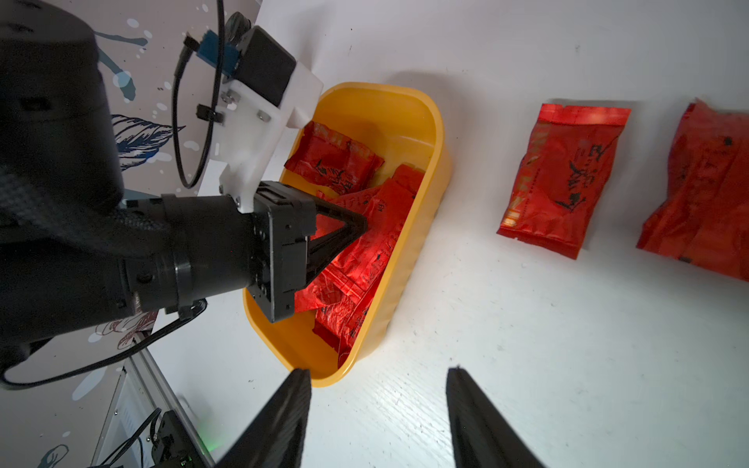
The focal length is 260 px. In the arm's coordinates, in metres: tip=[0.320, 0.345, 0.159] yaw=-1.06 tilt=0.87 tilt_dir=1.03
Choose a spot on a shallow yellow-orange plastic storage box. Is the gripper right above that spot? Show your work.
Shallow yellow-orange plastic storage box: pixel (391, 117)
Spot straight below the gripper: (466, 341)
Error right in the image ≈ -0.048 m
Error up in the image ≈ 0.193 m
Image right, in the arm's axes = (cos(yaw), sin(yaw)) = (cos(-1.06), sin(-1.06)) = (0.489, -0.872)
Image up, in the arm's axes = (-sin(yaw), cos(yaw)) = (0.872, 0.489)
Move = error right × image right + error up × image up = -0.048 × (0.489, -0.872) + 0.193 × (0.872, 0.489) = (0.145, 0.136) m
New position = tip + move = (0.320, 0.345) + (0.145, 0.136) = (0.465, 0.481) m
Distance to move = √(0.145² + 0.136²) = 0.199 m
Lined up (within 0.02 m)? 0.199 ≥ 0.02, so no
